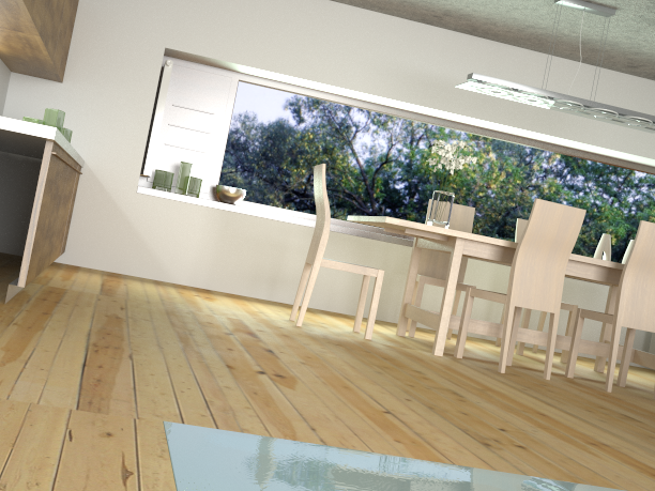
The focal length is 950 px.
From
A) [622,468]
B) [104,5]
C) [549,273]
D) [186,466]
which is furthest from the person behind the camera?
[104,5]

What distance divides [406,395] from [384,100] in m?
4.37

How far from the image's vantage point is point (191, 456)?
85.4 inches

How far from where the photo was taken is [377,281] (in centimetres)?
590

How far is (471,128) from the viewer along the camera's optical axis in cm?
828

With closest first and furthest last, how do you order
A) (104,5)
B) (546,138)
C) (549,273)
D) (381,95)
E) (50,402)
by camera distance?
1. (50,402)
2. (549,273)
3. (104,5)
4. (381,95)
5. (546,138)

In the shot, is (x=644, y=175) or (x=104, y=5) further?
(x=644, y=175)

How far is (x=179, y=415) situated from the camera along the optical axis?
258cm

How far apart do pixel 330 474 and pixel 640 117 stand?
490 centimetres

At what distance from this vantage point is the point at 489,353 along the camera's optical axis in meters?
6.63

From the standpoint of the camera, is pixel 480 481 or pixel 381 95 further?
pixel 381 95

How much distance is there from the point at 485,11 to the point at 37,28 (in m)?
3.44

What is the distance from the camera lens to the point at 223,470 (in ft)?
6.91

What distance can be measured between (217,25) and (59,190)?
2651 millimetres

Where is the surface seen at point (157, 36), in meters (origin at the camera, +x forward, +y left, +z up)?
(7.28, 1.31, 1.61)

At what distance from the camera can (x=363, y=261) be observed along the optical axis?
7708 mm

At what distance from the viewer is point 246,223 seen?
7491 mm

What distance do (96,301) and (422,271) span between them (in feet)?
9.35

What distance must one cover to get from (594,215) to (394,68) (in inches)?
93.5

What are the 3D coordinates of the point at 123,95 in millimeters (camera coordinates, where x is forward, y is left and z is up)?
(7243, 1568, 1152)

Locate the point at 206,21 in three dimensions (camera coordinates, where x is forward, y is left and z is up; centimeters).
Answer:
(735, 95, 175)

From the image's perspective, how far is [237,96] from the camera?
7.86m

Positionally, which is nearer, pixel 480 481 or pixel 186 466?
pixel 186 466
